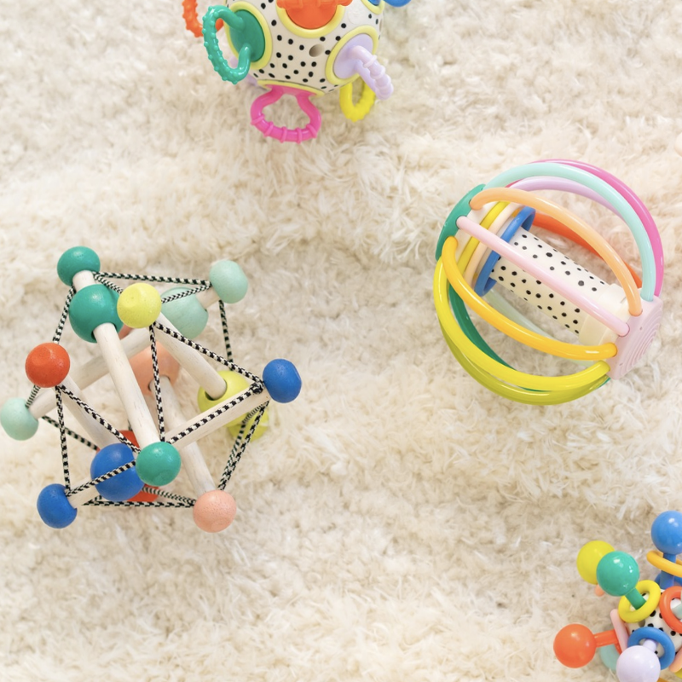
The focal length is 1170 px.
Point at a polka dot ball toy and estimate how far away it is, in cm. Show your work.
Location: (546, 280)
Endpoints: (481, 185), (614, 378)
Size in the image = sqrt((614 - 481)^2 + (378 - 185)^2) = 234 px
True size: about 12.7 cm
Distance = focal length * true size / size in the image = 1170 * 12.7 / 234 = 63.5 cm
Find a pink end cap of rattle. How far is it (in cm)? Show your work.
Location: (636, 338)
Endpoints: (612, 378), (660, 299)
Size in the image = sqrt((660 - 612)^2 + (378 - 299)^2) = 92 px
True size: about 4.9 cm
Distance = focal length * true size / size in the image = 1170 * 4.9 / 92 = 62.3 cm
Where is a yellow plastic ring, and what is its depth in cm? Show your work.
Location: (509, 324)
Endpoints: (441, 257), (606, 358)
Size in the image = sqrt((606 - 441)^2 + (358 - 257)^2) = 193 px
True size: about 10.2 cm
Distance = focal length * true size / size in the image = 1170 * 10.2 / 193 = 61.8 cm
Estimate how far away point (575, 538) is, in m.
0.687
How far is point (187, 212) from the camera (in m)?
0.701
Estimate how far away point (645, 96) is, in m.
0.689
